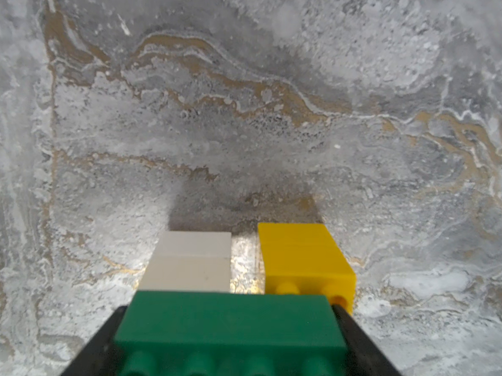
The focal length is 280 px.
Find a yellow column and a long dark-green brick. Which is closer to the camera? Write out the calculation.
Yellow column: pixel (303, 260), depth ~ 10.3 cm
Long dark-green brick: pixel (229, 352), depth ~ 7.1 cm
Depths: 7.1 < 10.3
Closer: long dark-green brick
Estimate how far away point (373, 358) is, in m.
0.068
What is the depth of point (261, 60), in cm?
11.9
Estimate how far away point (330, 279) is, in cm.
9.5
